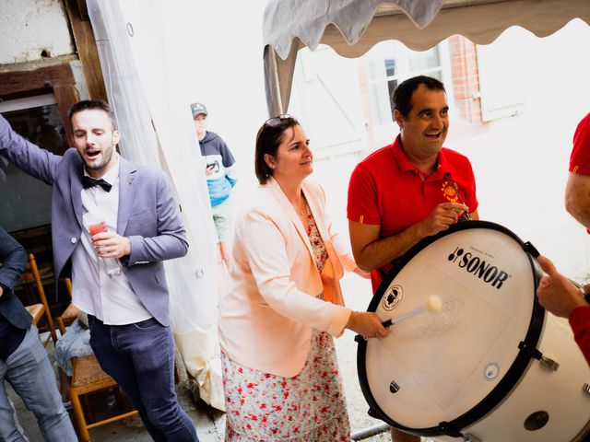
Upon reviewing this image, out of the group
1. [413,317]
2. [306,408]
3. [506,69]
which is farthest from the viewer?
[506,69]

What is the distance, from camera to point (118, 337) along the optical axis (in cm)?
215

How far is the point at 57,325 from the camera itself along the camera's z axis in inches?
171

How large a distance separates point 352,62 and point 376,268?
158 inches

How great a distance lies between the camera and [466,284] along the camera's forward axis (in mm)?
1530

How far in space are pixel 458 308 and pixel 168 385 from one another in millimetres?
1394

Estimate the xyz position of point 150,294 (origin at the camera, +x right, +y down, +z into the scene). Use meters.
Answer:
(-0.64, 0.32, 2.19)

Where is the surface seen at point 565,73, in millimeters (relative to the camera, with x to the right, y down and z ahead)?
(3348, -1831, 6137)

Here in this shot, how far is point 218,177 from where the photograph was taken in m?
4.53

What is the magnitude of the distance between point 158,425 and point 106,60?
77.1 inches

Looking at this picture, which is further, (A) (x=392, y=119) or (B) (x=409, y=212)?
(A) (x=392, y=119)

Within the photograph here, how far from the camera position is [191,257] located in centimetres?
295

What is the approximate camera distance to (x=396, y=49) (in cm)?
580

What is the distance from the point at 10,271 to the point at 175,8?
351 centimetres

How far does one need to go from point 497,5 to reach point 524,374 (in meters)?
1.89

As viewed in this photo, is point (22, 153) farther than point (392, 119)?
No

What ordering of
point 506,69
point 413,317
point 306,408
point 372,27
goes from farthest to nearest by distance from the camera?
point 506,69 → point 372,27 → point 306,408 → point 413,317

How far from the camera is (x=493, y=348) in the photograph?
1355mm

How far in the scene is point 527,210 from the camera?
18.9ft

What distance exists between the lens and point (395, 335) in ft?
5.55

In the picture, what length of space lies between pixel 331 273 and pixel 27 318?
137 centimetres

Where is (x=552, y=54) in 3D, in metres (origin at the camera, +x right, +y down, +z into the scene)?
(3.11, -2.01, 5.98)

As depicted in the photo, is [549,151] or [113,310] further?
[549,151]
